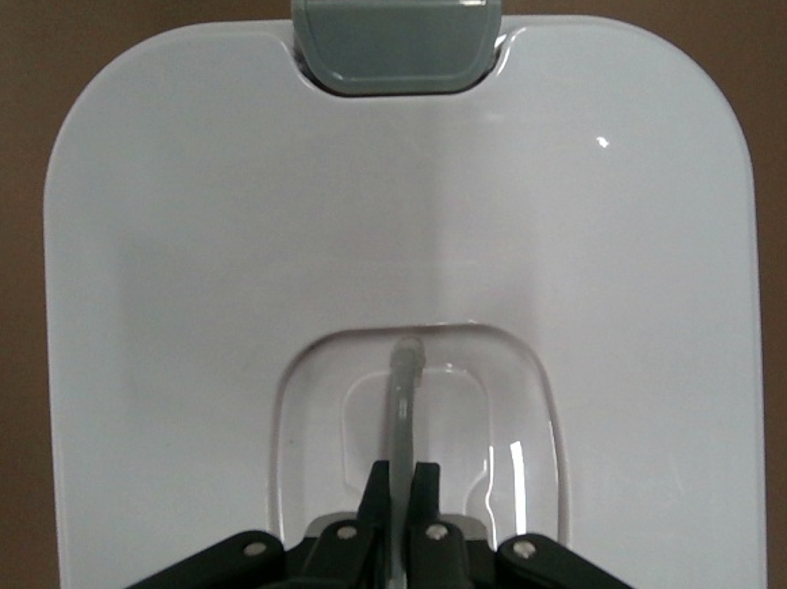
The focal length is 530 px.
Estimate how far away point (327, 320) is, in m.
0.165
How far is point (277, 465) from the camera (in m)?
0.171
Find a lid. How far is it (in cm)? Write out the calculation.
Location: (205, 253)
Edges: (47, 335), (758, 322)
Apparent size = √((758 − 47)² + (335 − 322)²) = 711 px
Real size ≈ 22.7 cm
Depth = focal length × real size / apparent size = 530 × 22.7 / 711 = 16.9 cm
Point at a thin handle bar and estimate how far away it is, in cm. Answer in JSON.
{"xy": [404, 381], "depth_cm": 16.4}
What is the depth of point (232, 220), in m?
0.162
